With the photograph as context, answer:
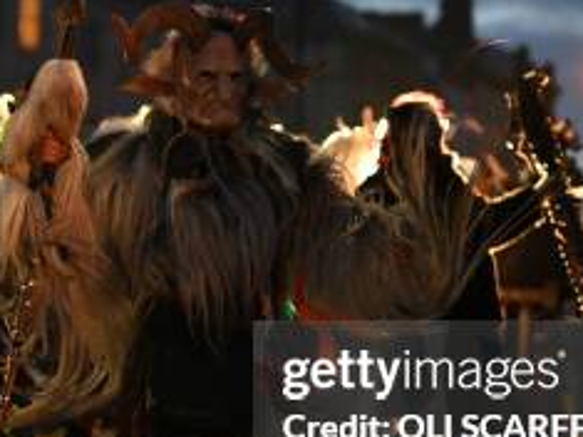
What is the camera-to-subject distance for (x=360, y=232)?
6960 millimetres

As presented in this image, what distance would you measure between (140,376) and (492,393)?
7629 millimetres

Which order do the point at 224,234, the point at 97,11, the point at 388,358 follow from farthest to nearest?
the point at 97,11 → the point at 388,358 → the point at 224,234

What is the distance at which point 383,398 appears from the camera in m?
12.6

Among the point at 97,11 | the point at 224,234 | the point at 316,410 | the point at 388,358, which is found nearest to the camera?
the point at 224,234

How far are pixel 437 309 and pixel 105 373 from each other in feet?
3.69

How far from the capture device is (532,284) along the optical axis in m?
15.6

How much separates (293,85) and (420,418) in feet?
19.6

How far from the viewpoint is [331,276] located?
6.95m

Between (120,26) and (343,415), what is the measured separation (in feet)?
18.7

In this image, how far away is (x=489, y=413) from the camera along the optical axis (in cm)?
1471

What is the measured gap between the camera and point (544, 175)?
9.66 metres

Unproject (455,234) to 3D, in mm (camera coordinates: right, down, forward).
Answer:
(528, 52, 6961)

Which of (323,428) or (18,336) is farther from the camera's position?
(323,428)

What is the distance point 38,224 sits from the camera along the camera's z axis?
6.99m

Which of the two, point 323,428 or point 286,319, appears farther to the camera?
point 323,428

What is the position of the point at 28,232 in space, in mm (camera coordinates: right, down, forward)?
(-866, 45, 6988)

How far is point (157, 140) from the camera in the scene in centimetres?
690

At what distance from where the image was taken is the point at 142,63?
7106 mm

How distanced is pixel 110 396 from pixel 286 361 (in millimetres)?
597

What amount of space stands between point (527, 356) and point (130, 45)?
29.6ft

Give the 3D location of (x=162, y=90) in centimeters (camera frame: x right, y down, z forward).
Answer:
(-42, -42, 694)
